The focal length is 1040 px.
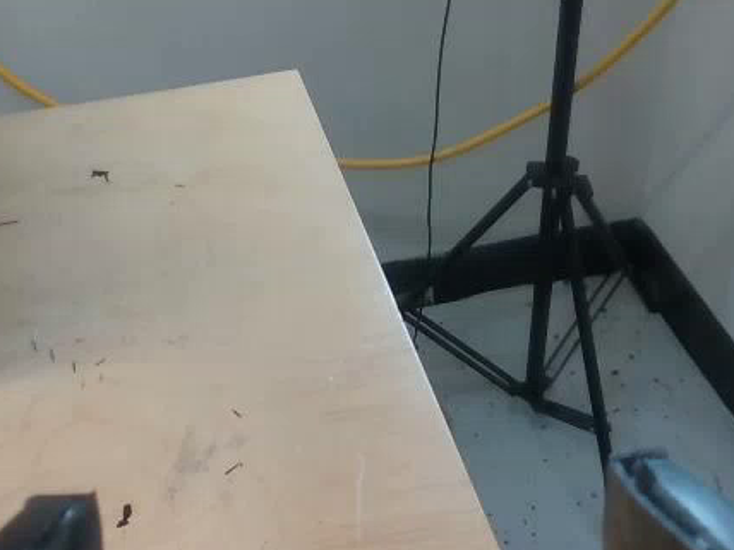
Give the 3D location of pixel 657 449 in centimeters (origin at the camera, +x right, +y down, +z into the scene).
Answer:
(40.8, 24.7, 148.4)

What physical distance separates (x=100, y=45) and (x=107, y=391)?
31.80 inches

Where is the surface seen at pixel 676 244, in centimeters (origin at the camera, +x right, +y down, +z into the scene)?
(46.8, -4.6, 161.2)

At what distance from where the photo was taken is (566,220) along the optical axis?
1297 mm

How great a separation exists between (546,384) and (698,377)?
0.253m

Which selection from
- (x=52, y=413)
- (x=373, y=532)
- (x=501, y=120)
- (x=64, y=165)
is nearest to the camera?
(x=373, y=532)

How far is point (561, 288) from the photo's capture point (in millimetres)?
1556

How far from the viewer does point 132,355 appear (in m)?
0.573

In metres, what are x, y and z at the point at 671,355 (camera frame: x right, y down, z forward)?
(0.468, 0.125, 1.631)

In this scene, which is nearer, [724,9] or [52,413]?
[52,413]

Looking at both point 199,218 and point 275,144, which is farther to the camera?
point 275,144

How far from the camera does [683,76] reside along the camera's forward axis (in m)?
1.485

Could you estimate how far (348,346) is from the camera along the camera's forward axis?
57.3cm

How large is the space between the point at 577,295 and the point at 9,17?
0.753 meters

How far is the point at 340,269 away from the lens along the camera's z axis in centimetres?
62.6

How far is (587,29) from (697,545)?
143.0 cm

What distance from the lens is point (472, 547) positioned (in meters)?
0.469

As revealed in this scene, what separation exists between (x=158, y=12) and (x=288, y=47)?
0.171m

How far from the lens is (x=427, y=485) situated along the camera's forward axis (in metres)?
0.497

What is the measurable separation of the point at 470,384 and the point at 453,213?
261 mm

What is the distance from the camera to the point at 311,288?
0.612m

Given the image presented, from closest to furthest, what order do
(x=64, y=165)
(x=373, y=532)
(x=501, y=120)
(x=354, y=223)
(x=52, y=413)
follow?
(x=373, y=532) < (x=52, y=413) < (x=354, y=223) < (x=64, y=165) < (x=501, y=120)

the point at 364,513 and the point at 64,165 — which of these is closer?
the point at 364,513
